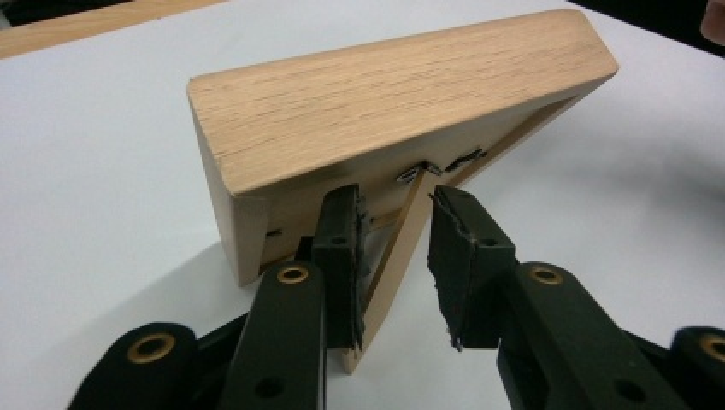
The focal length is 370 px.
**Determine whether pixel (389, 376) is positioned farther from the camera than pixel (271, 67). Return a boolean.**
true

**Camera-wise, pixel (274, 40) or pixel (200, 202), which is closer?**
pixel (200, 202)

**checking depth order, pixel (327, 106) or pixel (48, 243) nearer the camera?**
pixel (327, 106)

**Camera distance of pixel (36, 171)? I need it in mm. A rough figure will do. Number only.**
207

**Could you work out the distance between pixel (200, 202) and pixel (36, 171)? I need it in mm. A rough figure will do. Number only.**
96

